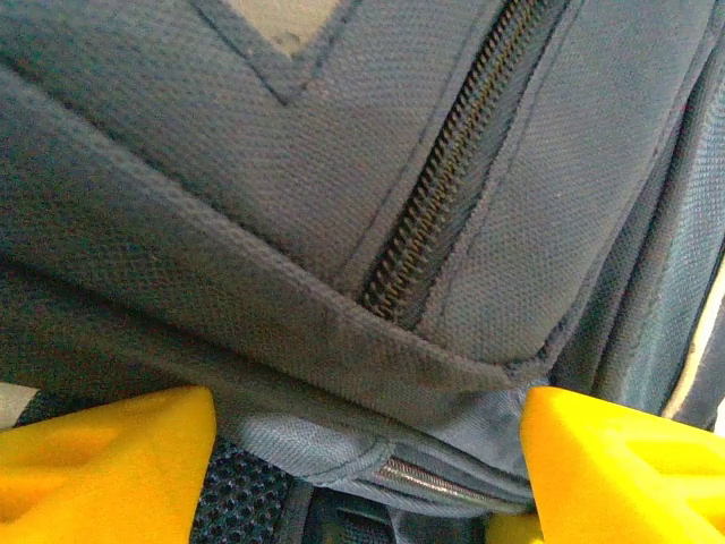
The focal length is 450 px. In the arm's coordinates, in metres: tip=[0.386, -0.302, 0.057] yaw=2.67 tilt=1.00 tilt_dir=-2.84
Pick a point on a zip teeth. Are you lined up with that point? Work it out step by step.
Zip teeth: pixel (426, 214)
Spot straight below the gripper: (365, 408)
Error right in the image ≈ -0.013 m (measured parallel to the ground, though from here the point appears right of the landing spot)
Error up in the image ≈ 0.036 m
Image right, in the arm's axes = (cos(yaw), sin(yaw)) = (cos(2.67), sin(2.67)) = (-0.891, 0.454)
Image up, in the arm's axes = (-sin(yaw), cos(yaw)) = (-0.454, -0.891)
Move = error right * image right + error up * image up = -0.013 * (-0.891, 0.454) + 0.036 * (-0.454, -0.891) = (-0.005, -0.038) m
Goal = tip + move = (0.386, -0.302) + (-0.005, -0.038) = (0.381, -0.340) m
Distance to move = sqrt((-0.005)^2 + (-0.038)^2) = 0.038 m
Lined up (within 0.02 m)? 0.038 >= 0.02, so no
